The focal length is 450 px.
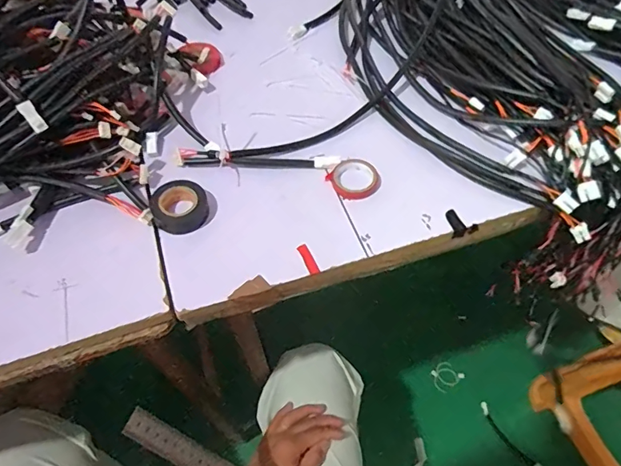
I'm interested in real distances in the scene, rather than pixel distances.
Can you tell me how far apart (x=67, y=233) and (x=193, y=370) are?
1.210 feet

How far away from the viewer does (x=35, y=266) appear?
415mm

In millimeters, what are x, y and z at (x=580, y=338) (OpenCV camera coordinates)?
(611, 239, 1010)

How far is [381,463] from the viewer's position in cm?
102.1

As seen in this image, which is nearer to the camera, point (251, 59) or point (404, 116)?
point (404, 116)

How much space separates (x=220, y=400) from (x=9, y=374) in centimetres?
40.7

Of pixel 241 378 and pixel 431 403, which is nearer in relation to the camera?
pixel 241 378

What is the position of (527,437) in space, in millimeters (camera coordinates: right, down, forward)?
(490, 461, 999)

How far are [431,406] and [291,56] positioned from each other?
86.3cm

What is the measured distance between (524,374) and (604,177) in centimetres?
74.3

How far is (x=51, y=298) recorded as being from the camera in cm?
39.5

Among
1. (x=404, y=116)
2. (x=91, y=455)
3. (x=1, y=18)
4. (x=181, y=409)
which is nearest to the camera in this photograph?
(x=1, y=18)

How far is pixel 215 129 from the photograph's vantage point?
1.670ft

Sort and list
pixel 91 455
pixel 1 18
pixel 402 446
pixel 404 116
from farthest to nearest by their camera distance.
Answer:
pixel 402 446 → pixel 91 455 → pixel 404 116 → pixel 1 18

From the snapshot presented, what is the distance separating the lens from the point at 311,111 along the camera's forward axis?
1.737 feet

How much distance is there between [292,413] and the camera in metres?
0.572

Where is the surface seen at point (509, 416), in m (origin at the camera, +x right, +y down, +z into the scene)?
(0.461, 0.425, 1.029)

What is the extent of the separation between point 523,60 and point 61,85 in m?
0.480

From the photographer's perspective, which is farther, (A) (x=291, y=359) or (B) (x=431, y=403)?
(B) (x=431, y=403)

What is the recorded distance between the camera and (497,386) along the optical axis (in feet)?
3.493

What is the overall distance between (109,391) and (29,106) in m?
0.447

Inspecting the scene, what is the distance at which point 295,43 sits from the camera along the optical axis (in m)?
0.598

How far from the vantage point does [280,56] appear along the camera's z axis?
1.929 feet
